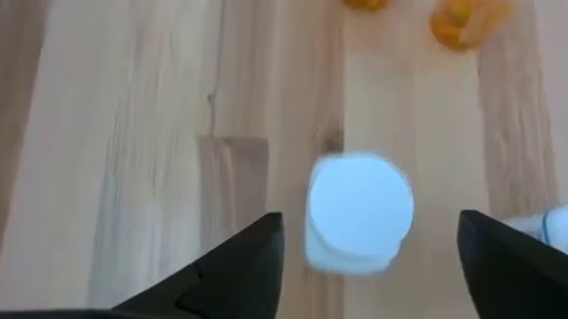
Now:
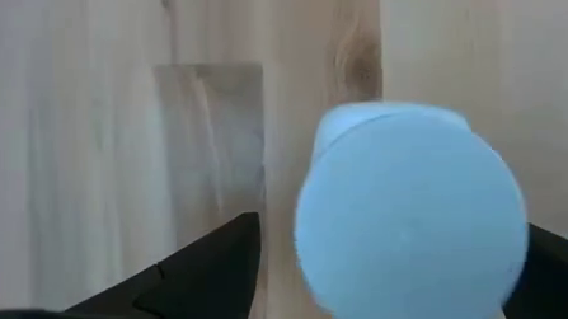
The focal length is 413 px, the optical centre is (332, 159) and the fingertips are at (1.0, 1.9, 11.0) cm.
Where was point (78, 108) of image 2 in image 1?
[140, 162]
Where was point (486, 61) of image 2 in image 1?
[408, 145]
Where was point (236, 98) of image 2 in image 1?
[250, 160]
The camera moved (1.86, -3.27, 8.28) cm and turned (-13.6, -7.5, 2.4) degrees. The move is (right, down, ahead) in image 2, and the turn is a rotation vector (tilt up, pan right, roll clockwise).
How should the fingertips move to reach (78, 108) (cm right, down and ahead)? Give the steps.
In image 1: (140, 162)
Lens distortion: small
Without the rotation = (140, 162) rotated by (13.6, 7.5, -2.4) degrees = (197, 71)
Shift in x = 197 - 78 = 119 px
Pixels from centre = 197 - 332 = -135 px
Depth = (focal length * move right - pixels from centre * move ahead) / shift = (413 * 1.86 - (-135) * 8.28) / 119 = (768.18 - (-1117.8)) / 119 = 1885.98 / 119 = 15.8 cm
Right of the camera = (x - centre x) * depth / focal length = (78 - 332) * 15.8 / 413 = -9.7 cm
Down from the camera = (y - centre y) * depth / focal length = (108 - 159) * 15.8 / 413 = -2.0 cm
Offset = (right, down, depth) - fingertips = (-9.7, -2.0, 15.8) - (1.0, 1.9, 11.0) = (-10.7, -3.9, 4.8) cm
Between the fingers? no
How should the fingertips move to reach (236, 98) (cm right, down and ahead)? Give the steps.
In image 1: (250, 160)
Lens distortion: small
Without the rotation = (250, 160) rotated by (13.6, 7.5, -2.4) degrees = (302, 63)
Shift in x = 302 - 236 = 66 px
Pixels from centre = 302 - 332 = -30 px
Depth = (focal length * move right - pixels from centre * move ahead) / shift = (413 * 1.86 - (-30) * 8.28) / 66 = (768.18 - (-248.4)) / 66 = 1016.58 / 66 = 15.4 cm
Right of the camera = (x - centre x) * depth / focal length = (236 - 332) * 15.4 / 413 = -3.6 cm
Down from the camera = (y - centre y) * depth / focal length = (98 - 159) * 15.4 / 413 = -2.3 cm
Offset = (right, down, depth) - fingertips = (-3.6, -2.3, 15.4) - (1.0, 1.9, 11.0) = (-4.6, -4.2, 4.4) cm
Between the fingers? no
